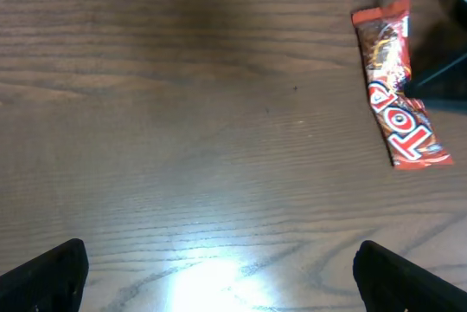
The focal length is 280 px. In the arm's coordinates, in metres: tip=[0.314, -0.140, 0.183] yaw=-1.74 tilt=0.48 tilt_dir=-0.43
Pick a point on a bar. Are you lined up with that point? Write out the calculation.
Bar: at (398, 96)
Going straight down, the gripper lands at: (193, 191)
Offset right in the picture ≈ 0.216 m
Offset up in the picture ≈ 0.101 m
Picture right, in the arm's axes = (cos(yaw), sin(yaw)) = (cos(-1.74), sin(-1.74)) = (-0.168, -0.986)
Picture up, in the arm's axes = (-sin(yaw), cos(yaw)) = (0.986, -0.168)
Move = offset right × picture right + offset up × picture up = 0.216 × (-0.168, -0.986) + 0.101 × (0.986, -0.168) = (0.063, -0.230) m
Goal = tip + move = (0.314, -0.140) + (0.063, -0.230) = (0.377, -0.370) m
Distance to move = √(0.063² + (-0.230)²) = 0.238 m
Lined up (within 0.02 m)? 0.238 ≥ 0.02, so no
